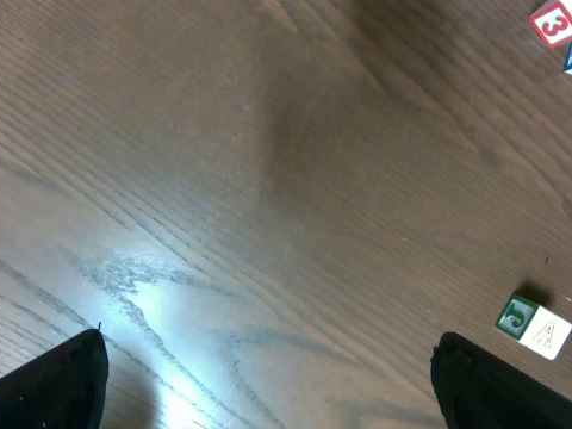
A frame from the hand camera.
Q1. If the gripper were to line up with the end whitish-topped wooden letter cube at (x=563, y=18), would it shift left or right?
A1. right

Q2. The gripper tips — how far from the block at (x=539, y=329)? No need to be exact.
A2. about 261 mm

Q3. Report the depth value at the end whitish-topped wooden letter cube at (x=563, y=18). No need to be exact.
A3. about 263 mm

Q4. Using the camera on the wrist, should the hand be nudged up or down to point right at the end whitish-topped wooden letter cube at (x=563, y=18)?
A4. up

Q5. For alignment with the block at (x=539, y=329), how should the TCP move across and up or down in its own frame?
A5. 189 mm right, 119 mm down

